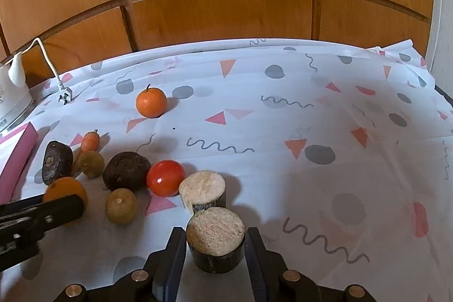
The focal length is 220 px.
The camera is 13.8 cm above the table.
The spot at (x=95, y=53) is 6.2 cm above the table.
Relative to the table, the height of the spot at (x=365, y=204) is 0.0 cm.
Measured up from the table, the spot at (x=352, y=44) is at 3.9 cm.
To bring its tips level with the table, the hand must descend 2.0 cm.
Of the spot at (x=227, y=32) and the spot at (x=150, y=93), the spot at (x=227, y=32) is higher.
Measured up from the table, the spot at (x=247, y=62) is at 2.8 cm.
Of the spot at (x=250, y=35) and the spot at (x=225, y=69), the spot at (x=250, y=35) is higher.
